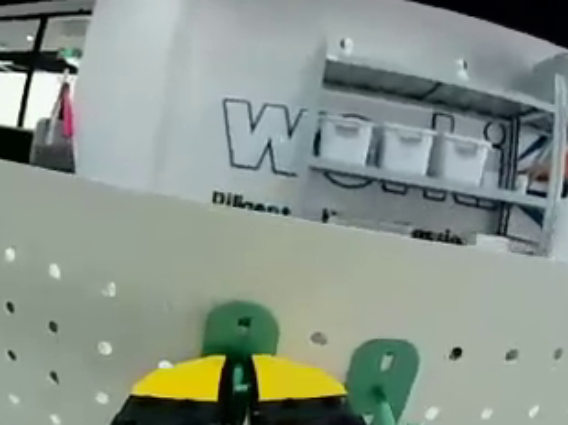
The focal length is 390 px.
Input: closer to camera: the surface at 336,143 or the green hook located at 239,330?
Output: The green hook located at 239,330
Input: Tell me the distance between the surface at 99,24 and the green hook located at 239,330. Round it.
Output: About 283 cm
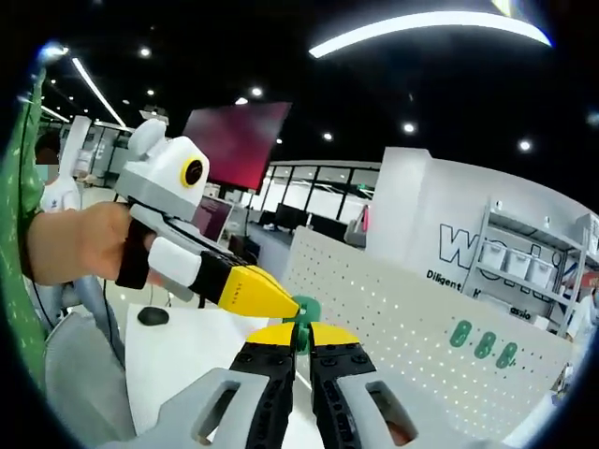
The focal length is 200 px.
Input: closer to camera: the white perforated mounting plate located at 402,318 or the surface at 324,317?
Output: The white perforated mounting plate located at 402,318
Input: Tell me the distance between the surface at 196,239 and the white perforated mounting plate located at 402,318. Round it.
Output: About 32 cm
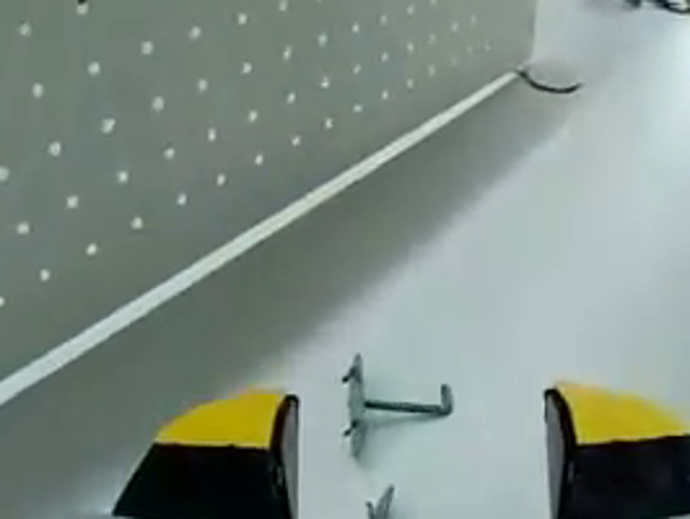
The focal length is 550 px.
Input: closer to camera: the surface at 40,242 or the surface at 571,107?
Output: The surface at 40,242
Input: Tell me the distance between the surface at 434,250 and the surface at 548,211. Round it.
Output: About 8 cm
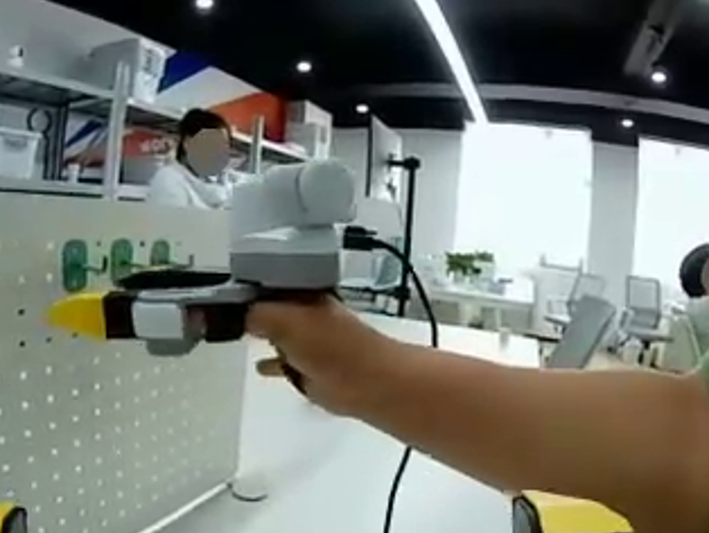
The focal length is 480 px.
Input: closer to camera: the surface at 152,251 or the surface at 653,132?
Output: The surface at 152,251
Input: Tell me the distance between the surface at 615,95 and the surface at 62,229. Round it.
Output: About 540 cm
